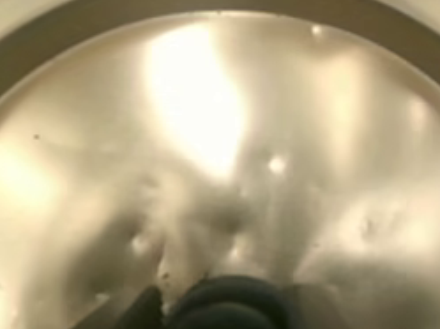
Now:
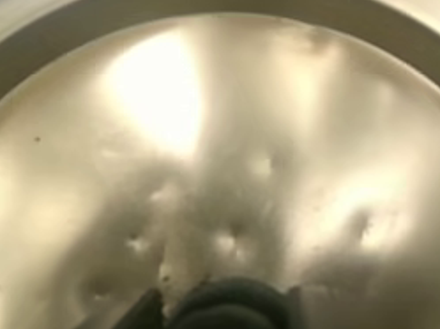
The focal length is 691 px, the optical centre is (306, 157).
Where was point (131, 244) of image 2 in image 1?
moved
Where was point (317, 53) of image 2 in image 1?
moved
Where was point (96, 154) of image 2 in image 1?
moved
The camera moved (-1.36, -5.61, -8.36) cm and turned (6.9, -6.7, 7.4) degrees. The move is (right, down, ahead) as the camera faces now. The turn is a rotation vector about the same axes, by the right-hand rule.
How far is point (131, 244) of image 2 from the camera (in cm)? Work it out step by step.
Same point in image 1: it moved, so can't triangulate
Depth by eye ≈ 14.9 cm
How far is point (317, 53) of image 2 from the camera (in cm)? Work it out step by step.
Same point in image 1: it moved, so can't triangulate
Depth by eye ≈ 15.8 cm
